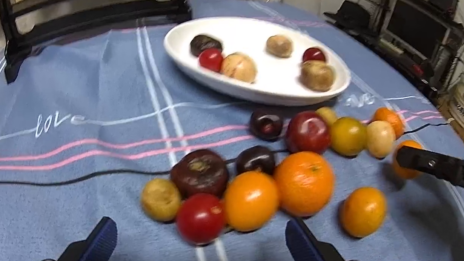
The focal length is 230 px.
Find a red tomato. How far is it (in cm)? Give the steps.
Location: (201, 215)
Opposite edges: (178, 230), (222, 208)
Span in the image = √((222 - 178)² + (230 - 208)²) = 49 px
Actual span ≈ 2.8 cm
Distance = focal length · actual span / span in the image = 230 · 2.8 / 49 = 13.1 cm
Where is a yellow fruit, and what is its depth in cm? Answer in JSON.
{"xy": [379, 132], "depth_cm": 18.7}
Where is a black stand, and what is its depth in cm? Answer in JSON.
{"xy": [19, 47], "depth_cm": 30.2}
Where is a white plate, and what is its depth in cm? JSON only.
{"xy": [276, 69], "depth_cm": 29.2}
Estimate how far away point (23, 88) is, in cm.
25.4
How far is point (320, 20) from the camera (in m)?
0.492
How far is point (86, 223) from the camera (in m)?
0.144
